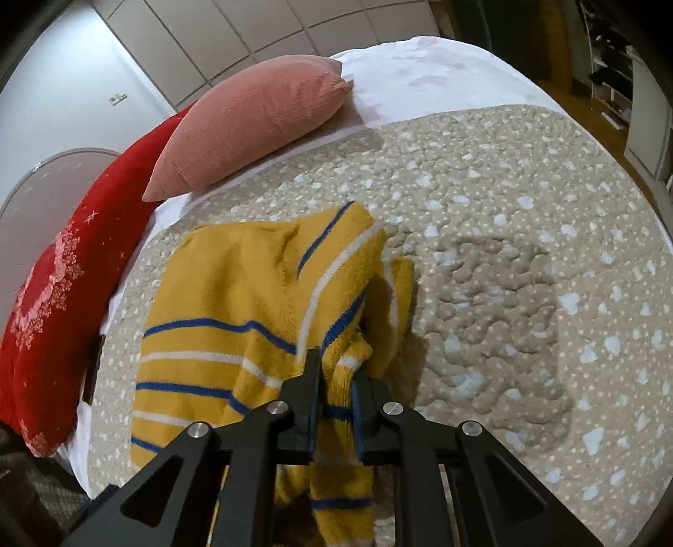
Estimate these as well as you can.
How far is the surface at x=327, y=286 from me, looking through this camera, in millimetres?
122 millimetres.
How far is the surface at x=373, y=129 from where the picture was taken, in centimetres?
30.6 centimetres.
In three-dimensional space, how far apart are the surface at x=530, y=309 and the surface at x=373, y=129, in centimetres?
30.1 centimetres.
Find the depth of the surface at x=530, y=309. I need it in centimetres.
13.1 centimetres.
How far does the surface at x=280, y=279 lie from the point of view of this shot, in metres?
0.158 metres.
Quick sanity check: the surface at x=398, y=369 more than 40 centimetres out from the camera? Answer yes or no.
No.
